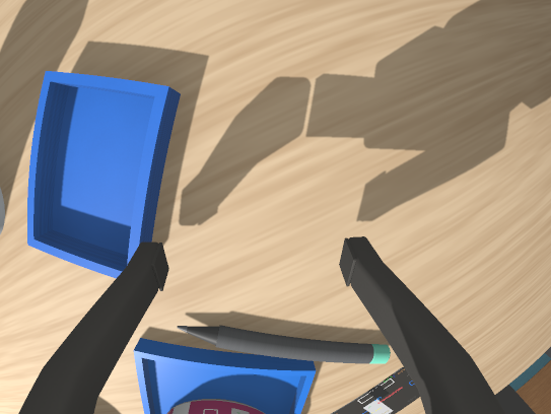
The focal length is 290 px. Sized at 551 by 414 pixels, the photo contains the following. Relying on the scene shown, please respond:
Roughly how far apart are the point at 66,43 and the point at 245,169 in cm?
12.6

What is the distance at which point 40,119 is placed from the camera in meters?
0.102

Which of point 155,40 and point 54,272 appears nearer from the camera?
point 155,40

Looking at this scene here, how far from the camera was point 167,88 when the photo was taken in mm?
106

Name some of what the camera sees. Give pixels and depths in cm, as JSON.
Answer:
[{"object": "card", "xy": [370, 408], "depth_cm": 18.4}, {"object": "marker", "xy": [290, 346], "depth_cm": 14.9}, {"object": "tray", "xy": [97, 167], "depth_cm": 12.7}]

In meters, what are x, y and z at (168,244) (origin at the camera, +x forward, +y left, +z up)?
(0.142, 0.055, -0.019)

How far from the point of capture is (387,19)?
0.124 metres

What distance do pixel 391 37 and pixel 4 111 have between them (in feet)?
0.754

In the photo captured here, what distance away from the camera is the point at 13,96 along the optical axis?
0.114m

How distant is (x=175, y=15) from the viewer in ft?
0.380

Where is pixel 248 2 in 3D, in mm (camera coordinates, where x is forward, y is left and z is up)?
(117, 12, 100)

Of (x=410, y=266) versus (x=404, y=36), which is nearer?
(x=404, y=36)

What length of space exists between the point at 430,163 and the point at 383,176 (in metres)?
0.031

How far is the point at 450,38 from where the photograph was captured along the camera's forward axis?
0.419ft

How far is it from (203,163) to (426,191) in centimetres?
12.0

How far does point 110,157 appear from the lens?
0.126m

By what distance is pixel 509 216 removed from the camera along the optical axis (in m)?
0.157
